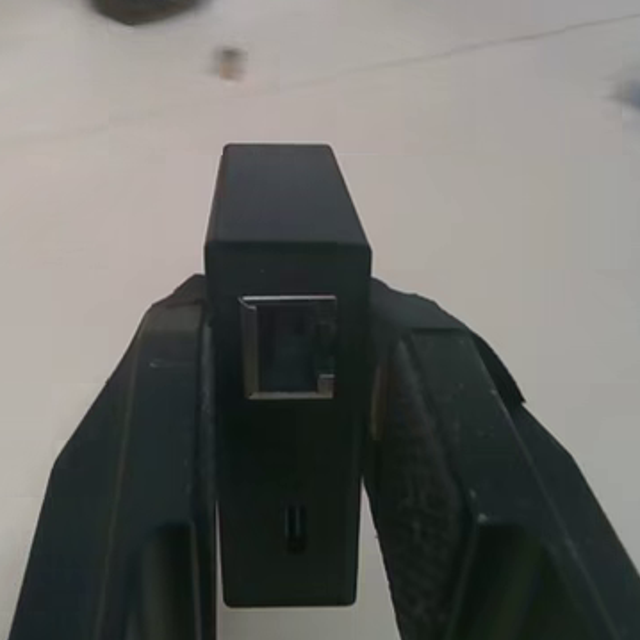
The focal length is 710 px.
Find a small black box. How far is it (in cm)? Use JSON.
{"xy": [287, 248], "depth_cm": 7.9}
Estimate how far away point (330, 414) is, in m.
0.083
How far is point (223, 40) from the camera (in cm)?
35.2
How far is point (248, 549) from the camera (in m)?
0.090
